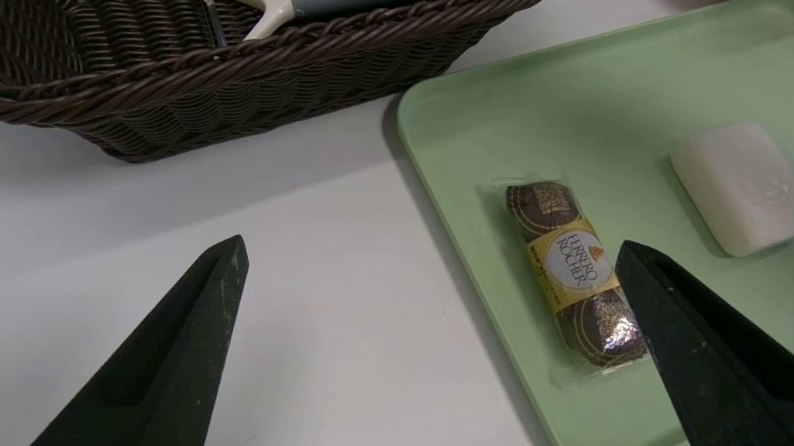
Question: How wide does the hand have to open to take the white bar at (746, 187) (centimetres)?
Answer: 6.8 centimetres.

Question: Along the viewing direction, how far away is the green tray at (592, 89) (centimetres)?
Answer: 36.7 centimetres.

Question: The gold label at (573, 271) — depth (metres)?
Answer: 0.274 metres.

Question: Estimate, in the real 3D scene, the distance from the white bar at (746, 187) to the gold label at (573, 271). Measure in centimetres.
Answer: 14.2 centimetres.

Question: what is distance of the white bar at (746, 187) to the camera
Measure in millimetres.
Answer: 314 millimetres.

